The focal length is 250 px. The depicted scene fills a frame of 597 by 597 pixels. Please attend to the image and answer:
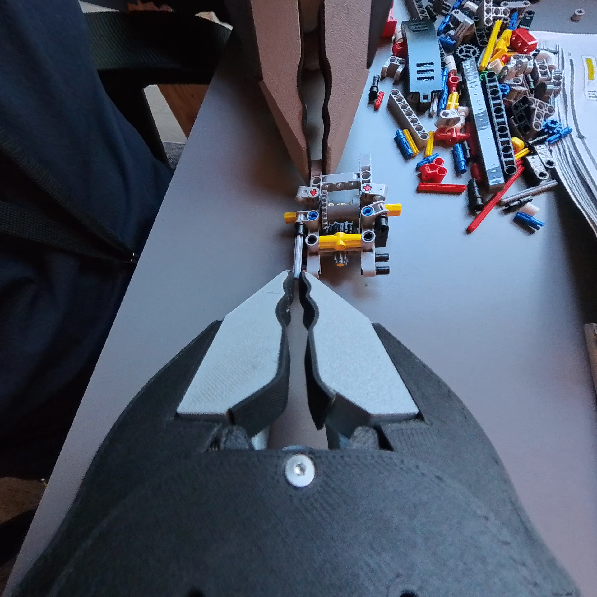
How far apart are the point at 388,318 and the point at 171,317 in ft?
0.461

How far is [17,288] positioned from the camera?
5.84 inches

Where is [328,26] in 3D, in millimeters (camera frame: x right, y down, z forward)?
(16, -145, 134)

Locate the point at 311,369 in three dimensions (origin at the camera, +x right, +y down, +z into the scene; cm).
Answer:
(0.4, 2.2, 7.9)

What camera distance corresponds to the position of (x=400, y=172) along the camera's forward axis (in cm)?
18.5

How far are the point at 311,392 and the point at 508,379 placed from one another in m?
0.129

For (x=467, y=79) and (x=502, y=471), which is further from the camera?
(x=467, y=79)

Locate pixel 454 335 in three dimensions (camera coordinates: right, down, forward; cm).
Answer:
(9.3, 2.2, 14.9)

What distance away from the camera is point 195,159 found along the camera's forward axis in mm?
204

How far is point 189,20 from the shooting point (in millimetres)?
266

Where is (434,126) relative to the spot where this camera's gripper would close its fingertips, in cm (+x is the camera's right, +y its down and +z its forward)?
(10.6, -12.0, 4.2)

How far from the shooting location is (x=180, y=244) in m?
0.182

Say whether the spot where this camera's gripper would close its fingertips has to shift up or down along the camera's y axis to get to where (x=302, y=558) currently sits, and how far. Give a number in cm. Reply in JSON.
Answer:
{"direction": "down", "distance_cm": 5.5}

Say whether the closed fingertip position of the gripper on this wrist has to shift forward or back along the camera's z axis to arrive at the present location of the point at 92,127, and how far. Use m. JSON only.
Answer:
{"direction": "forward", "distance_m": 0.028}

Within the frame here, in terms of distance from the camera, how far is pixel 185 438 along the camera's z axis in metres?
0.059

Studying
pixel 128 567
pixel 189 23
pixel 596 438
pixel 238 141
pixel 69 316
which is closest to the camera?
pixel 128 567

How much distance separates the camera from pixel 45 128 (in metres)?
0.150

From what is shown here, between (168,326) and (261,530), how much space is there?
147 millimetres

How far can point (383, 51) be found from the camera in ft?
0.726

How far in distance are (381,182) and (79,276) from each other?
0.224m

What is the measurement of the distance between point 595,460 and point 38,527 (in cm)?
29.5

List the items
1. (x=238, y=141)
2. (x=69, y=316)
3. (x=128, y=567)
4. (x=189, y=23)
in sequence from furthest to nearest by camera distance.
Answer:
(x=189, y=23), (x=238, y=141), (x=69, y=316), (x=128, y=567)

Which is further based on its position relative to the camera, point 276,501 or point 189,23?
point 189,23

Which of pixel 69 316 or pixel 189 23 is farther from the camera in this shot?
pixel 189 23

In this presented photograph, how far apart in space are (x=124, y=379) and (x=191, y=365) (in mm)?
114

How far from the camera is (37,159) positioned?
145mm

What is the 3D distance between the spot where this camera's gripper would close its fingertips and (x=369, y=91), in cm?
18.0
